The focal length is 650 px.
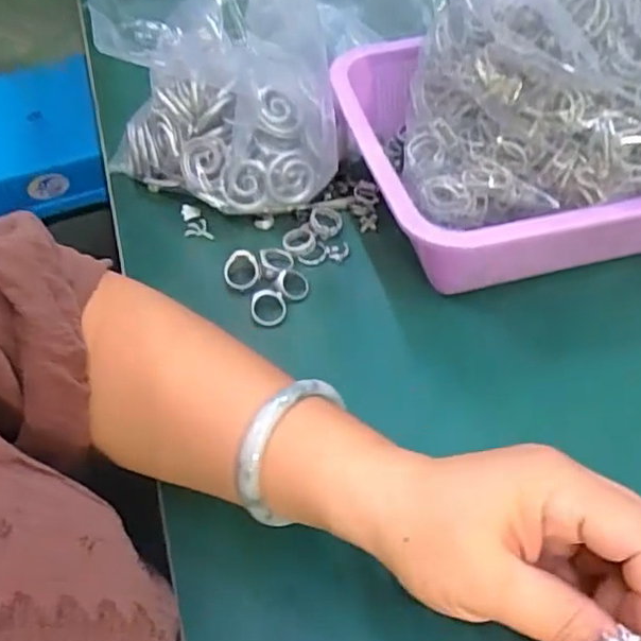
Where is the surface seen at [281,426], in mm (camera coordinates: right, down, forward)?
(-16, 45, 273)

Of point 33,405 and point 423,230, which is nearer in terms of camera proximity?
point 33,405

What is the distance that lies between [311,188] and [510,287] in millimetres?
162

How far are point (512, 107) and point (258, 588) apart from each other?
0.993 feet

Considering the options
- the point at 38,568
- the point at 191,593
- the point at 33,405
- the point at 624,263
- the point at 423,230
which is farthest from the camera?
the point at 624,263

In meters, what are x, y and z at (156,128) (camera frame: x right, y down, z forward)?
(-0.119, -0.139, 0.492)

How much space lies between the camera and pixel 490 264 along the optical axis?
40.3 centimetres

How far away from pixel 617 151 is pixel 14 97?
3.231 feet

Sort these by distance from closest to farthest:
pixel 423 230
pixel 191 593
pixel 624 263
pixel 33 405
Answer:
pixel 33 405
pixel 191 593
pixel 423 230
pixel 624 263

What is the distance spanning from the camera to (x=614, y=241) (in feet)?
1.414

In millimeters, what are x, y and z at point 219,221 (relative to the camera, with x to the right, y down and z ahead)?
(-74, -72, 493)

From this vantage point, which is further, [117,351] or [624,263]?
[624,263]

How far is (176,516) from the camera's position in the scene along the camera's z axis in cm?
33.8

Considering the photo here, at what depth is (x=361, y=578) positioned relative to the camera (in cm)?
32.6

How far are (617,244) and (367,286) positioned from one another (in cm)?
17.3

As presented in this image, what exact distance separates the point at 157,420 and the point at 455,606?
15.5 cm

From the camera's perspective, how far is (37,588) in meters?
0.202

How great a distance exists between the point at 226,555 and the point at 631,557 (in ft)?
0.672

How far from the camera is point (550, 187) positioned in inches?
15.52

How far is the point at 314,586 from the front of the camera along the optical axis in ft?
1.073

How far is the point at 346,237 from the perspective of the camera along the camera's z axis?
483 mm

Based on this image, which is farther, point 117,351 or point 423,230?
point 423,230

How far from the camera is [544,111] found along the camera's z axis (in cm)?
37.3
